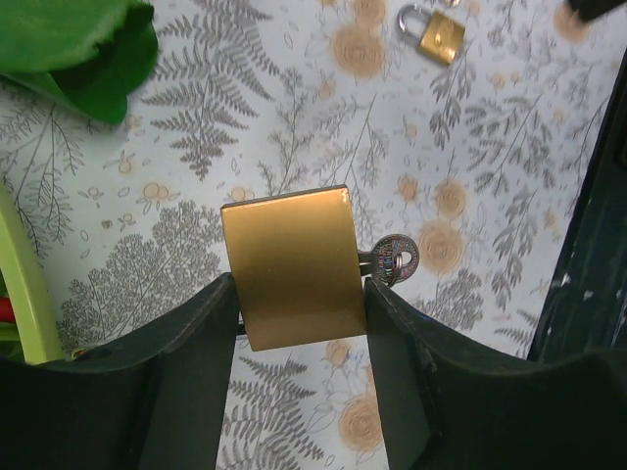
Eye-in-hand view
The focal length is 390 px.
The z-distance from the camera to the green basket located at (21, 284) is 0.17 meters.
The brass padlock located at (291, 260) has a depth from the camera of 0.13 meters.
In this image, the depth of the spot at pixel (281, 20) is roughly 0.30 meters.
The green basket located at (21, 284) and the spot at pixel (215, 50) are 0.21 meters apart.
